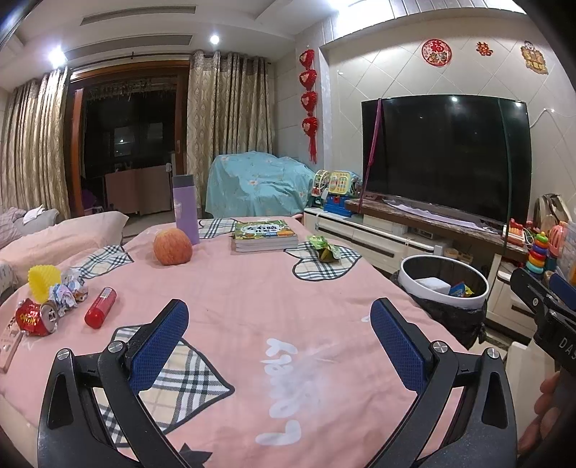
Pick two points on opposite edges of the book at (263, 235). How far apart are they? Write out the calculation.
Real span ~ 16.1 cm
Endpoints: (233, 237), (295, 233)
Span in pixels = sqrt((295 - 233)**2 + (237 - 233)**2) = 62 px
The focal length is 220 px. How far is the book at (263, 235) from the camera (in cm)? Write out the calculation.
Distance from the camera = focal length * real span / span in pixels = 220 * 16.1 / 62 = 57.1 cm
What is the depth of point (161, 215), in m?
3.390
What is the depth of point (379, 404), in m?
0.153
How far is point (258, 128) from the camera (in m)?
2.594
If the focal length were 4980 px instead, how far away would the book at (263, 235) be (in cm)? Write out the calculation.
Distance from the camera = focal length * real span / span in pixels = 4980 * 16.1 / 62 = 1293.2 cm
